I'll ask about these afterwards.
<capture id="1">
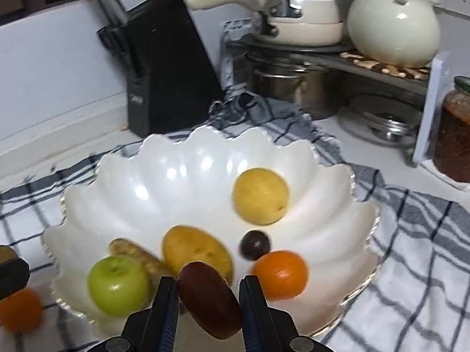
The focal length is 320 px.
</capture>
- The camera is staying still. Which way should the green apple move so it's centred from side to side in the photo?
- Right
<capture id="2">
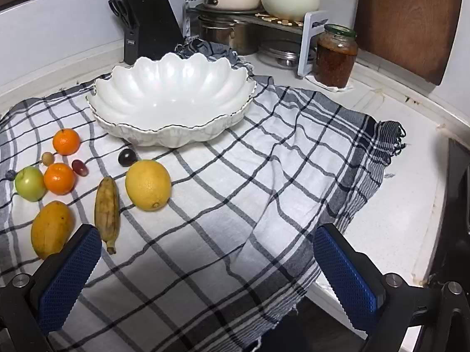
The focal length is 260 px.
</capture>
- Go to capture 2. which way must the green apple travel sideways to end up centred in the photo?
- Right
